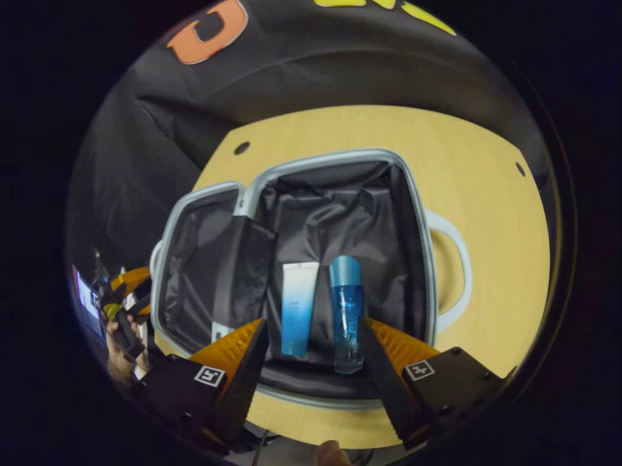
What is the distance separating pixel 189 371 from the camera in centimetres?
6.1

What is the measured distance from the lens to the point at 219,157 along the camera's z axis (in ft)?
1.75

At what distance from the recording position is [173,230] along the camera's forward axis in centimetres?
36.9

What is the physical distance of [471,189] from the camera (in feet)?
1.01

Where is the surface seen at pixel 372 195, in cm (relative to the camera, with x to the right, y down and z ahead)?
(9.2, -6.5, 30.7)

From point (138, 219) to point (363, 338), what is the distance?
0.92 meters

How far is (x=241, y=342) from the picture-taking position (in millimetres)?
106

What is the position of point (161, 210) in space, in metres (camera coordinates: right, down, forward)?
(-0.573, -0.115, 0.674)

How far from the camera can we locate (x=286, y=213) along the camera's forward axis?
33.4cm

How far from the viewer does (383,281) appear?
25.0 centimetres

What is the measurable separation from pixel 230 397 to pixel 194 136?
691 millimetres

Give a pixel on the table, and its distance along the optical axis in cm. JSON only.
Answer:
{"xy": [479, 214], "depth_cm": 28.5}

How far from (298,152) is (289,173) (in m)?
0.16

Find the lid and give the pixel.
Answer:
(200,258)

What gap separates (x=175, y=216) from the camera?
0.38 metres

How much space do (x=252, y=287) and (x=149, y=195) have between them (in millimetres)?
676

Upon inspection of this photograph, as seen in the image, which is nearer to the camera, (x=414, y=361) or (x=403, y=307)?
(x=414, y=361)

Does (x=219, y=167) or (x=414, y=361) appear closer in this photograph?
(x=414, y=361)

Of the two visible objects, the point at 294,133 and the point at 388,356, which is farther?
the point at 294,133
